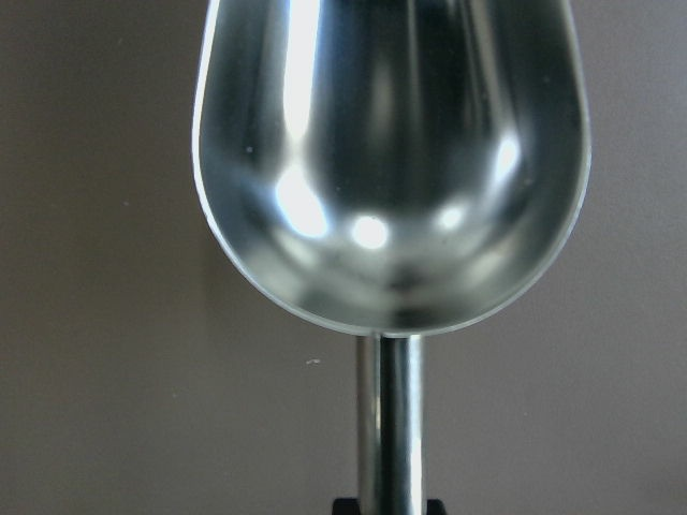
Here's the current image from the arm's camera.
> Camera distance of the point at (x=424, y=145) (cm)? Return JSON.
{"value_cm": 13.4}
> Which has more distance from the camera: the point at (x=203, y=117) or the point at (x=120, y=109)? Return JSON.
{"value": "point at (x=120, y=109)"}
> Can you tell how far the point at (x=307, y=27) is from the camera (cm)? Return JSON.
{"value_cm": 13.5}
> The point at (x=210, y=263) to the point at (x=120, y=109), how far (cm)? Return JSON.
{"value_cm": 6.7}
